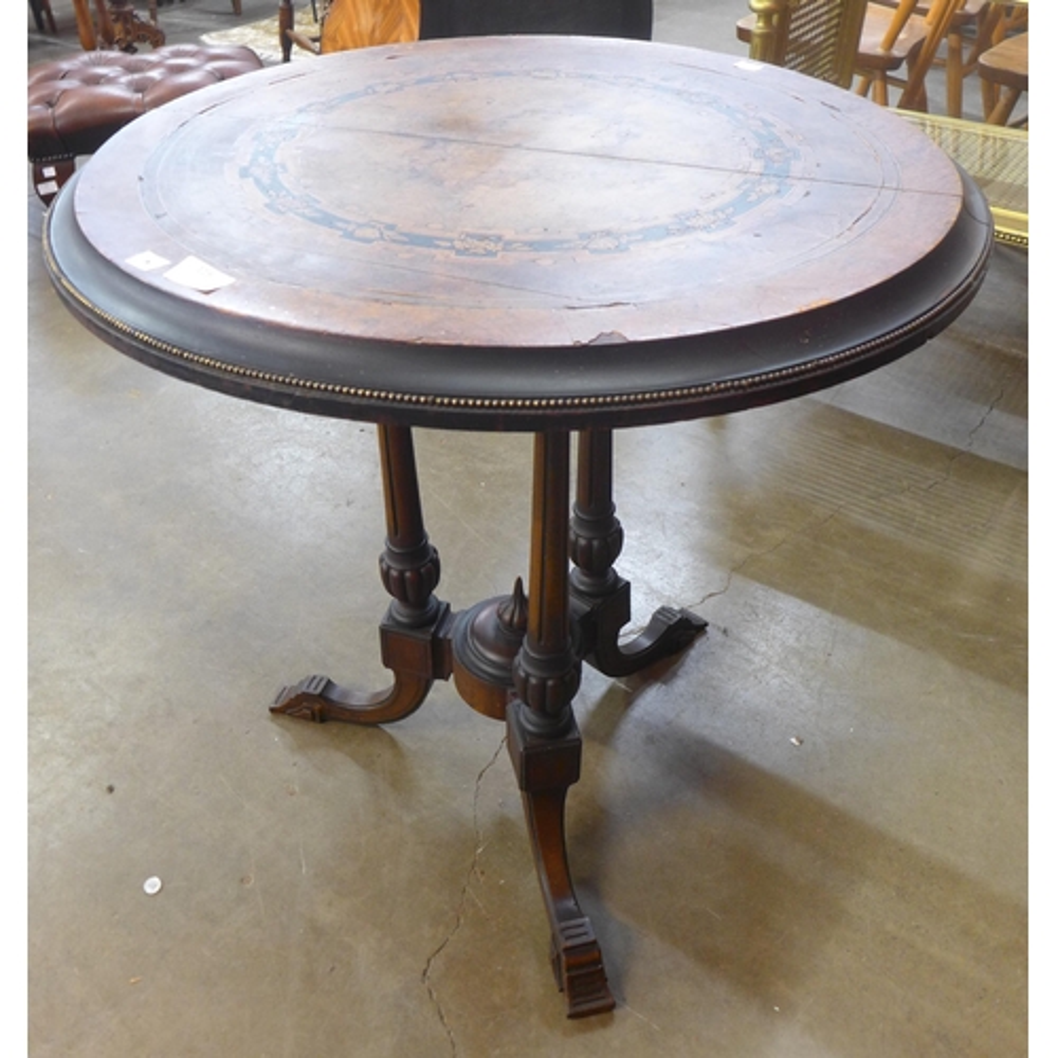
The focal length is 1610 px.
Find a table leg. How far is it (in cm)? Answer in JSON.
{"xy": [555, 728], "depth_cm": 142.5}
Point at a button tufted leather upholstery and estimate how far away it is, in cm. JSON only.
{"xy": [113, 98], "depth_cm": 244.6}
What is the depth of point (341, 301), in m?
1.110
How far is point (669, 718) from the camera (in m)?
1.643
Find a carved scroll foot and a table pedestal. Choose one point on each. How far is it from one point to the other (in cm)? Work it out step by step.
Carved scroll foot: pixel (551, 858), depth ≈ 143.4 cm
Table pedestal: pixel (513, 654), depth ≈ 147.6 cm
Gap in the image plane ≈ 18.0 cm
Depth gap = 147.6 - 143.4 = 4.2 cm
Distance = sqrt(gap in the image plane^2 + depth gap^2) = sqrt(18.0^2 + 4.2^2) = 18.5 cm
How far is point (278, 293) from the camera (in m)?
1.120
